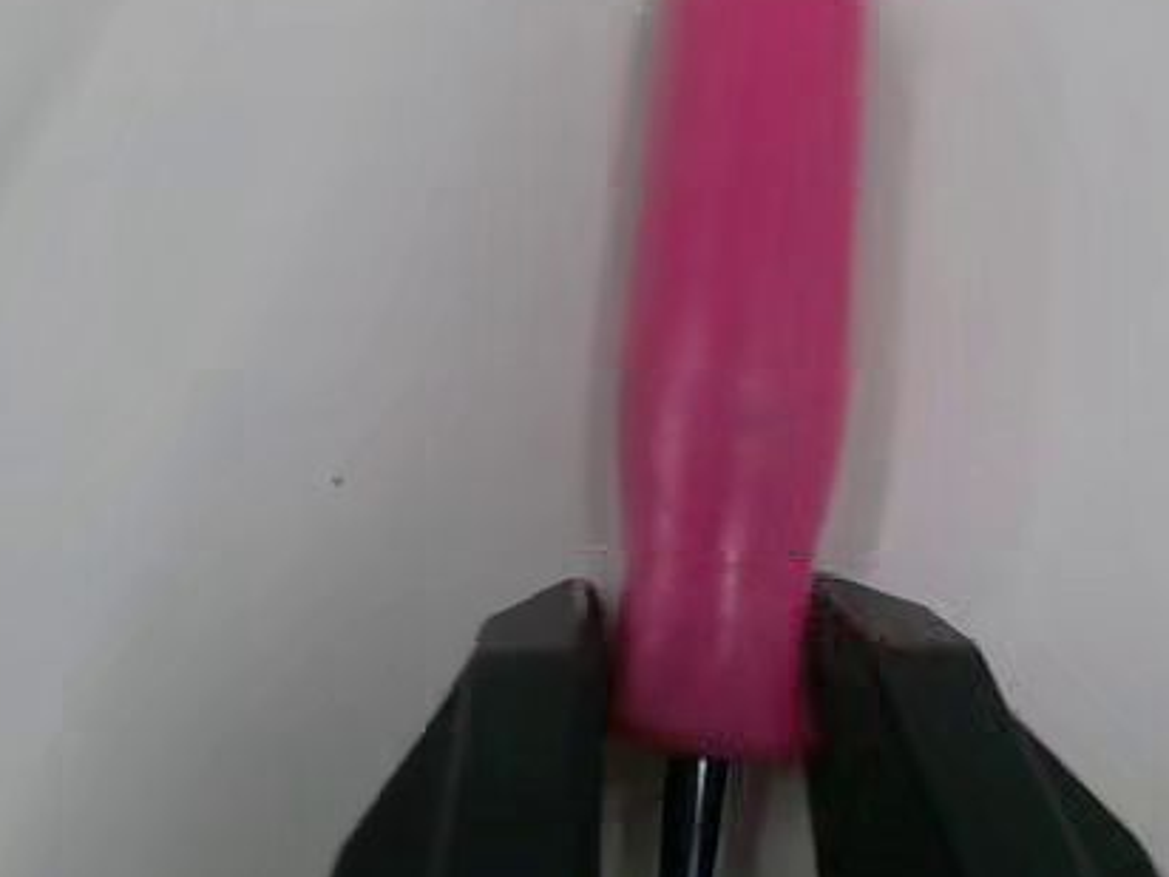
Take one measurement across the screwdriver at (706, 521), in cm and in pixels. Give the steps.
True span ≈ 1.6 cm
Endpoints: (624, 517), (817, 527)
Apparent span = √((817 - 624)² + (527 - 517)²) = 193 px
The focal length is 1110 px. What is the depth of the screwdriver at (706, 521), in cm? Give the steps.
Depth = focal length × true span / apparent span = 1110 × 1.6 / 193 = 9.2 cm
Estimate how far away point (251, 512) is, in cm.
10.5
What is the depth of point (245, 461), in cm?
10.7
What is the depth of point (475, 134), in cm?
11.8
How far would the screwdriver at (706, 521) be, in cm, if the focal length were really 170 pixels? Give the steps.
Depth = focal length × true span / apparent span = 170 × 1.6 / 193 = 1.4 cm
